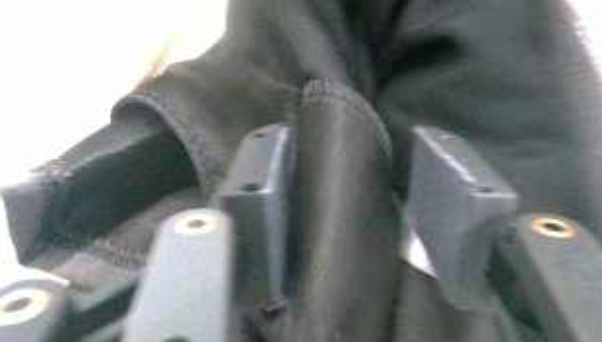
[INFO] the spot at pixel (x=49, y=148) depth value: 25 cm
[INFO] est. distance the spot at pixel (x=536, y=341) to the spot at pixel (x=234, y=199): 6 cm
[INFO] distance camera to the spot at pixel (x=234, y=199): 8 cm
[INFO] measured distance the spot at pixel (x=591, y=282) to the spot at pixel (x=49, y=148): 27 cm
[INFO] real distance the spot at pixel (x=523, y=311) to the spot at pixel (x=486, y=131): 10 cm
